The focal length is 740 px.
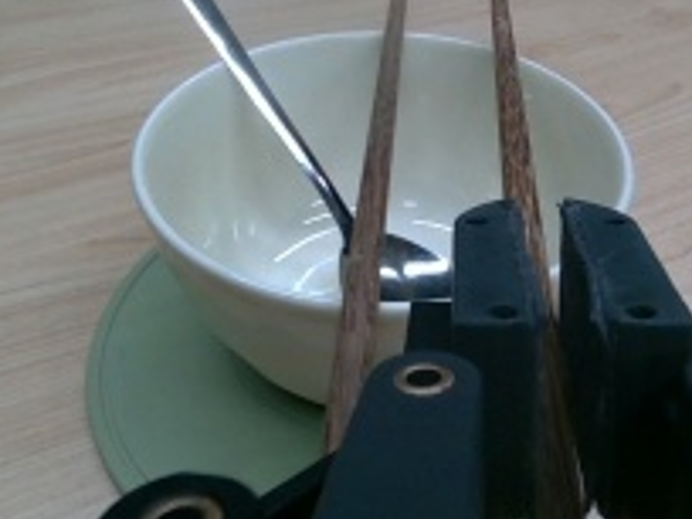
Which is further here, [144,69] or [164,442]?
[144,69]

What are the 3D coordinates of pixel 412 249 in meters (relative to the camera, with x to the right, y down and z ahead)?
(0.020, -0.003, 0.211)

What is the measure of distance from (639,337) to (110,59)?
1.093ft

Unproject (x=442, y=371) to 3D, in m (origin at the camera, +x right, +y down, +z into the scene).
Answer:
(0.010, 0.011, 0.073)

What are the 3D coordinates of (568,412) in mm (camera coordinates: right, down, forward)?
(27, 19, 88)

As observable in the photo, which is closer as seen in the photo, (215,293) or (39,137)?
(215,293)

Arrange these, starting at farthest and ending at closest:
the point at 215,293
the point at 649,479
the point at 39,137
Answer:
the point at 39,137
the point at 215,293
the point at 649,479

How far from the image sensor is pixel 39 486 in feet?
0.640

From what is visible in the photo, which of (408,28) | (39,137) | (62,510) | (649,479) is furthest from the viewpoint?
(408,28)

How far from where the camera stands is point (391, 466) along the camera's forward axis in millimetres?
61

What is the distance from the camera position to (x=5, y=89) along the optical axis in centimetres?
33.8

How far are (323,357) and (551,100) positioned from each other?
104mm

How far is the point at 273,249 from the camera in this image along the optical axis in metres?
0.230

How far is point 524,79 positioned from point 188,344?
0.124 m

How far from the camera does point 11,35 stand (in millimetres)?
375

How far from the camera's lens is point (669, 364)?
7.4 cm

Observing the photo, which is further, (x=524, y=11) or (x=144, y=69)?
(x=524, y=11)

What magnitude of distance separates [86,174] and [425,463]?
0.257 m

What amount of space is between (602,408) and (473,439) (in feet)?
0.069

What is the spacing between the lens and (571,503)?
3.17 inches

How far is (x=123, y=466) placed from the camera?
194mm

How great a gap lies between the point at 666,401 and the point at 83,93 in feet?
1.026

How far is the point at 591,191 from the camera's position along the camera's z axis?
18.8cm
